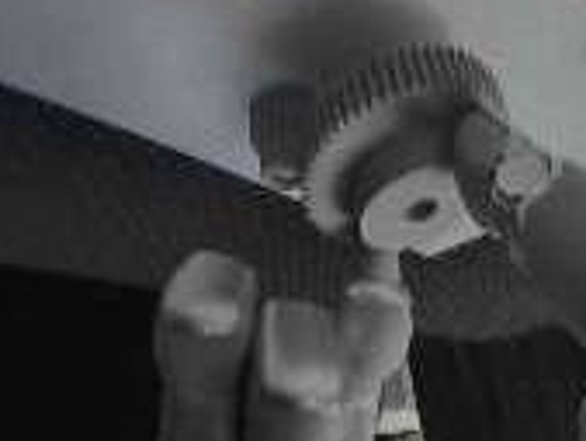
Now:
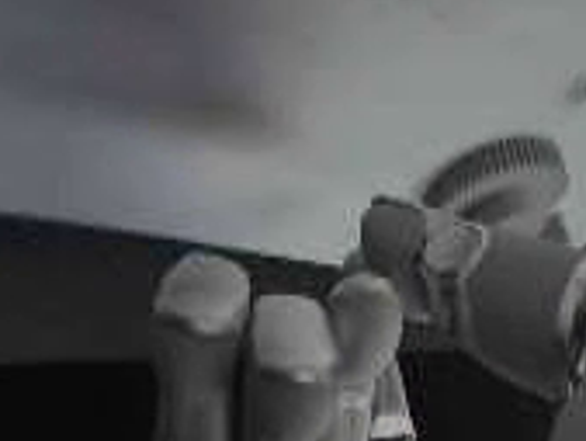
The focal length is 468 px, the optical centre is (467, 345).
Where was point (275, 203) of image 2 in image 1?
[87, 30]
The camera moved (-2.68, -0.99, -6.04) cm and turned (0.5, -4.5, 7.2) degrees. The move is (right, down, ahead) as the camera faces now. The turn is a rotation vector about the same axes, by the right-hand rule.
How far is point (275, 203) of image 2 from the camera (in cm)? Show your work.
Same point in image 1: (87, 30)
Lens distortion: too large to triangulate
Estimated depth ≈ 14.9 cm
